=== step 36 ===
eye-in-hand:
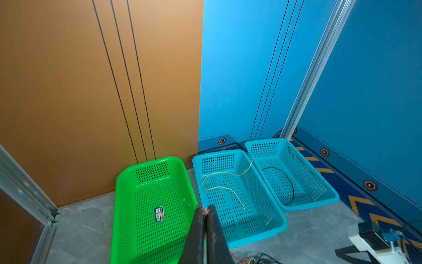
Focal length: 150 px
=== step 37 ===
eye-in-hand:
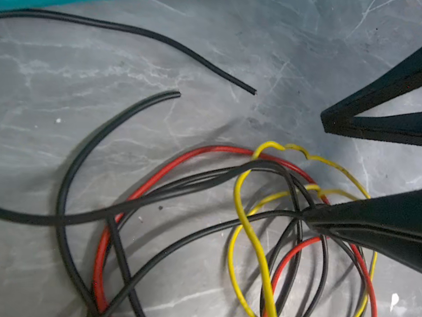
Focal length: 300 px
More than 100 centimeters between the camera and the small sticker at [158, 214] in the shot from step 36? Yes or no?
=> no
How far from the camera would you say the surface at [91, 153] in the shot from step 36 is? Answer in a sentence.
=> The photo places the surface at [91, 153] in the shot from step 36 at a depth of 53 centimeters.
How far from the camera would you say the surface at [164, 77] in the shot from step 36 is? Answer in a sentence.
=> The camera is separated from the surface at [164, 77] in the shot from step 36 by 49 centimeters.
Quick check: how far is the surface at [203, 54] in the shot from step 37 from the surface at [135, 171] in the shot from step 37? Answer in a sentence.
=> A string stretched from the surface at [203, 54] in the shot from step 37 to the surface at [135, 171] in the shot from step 37 would measure 8 centimeters.
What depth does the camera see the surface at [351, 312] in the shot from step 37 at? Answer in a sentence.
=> From the lens, the surface at [351, 312] in the shot from step 37 is about 17 centimeters away.
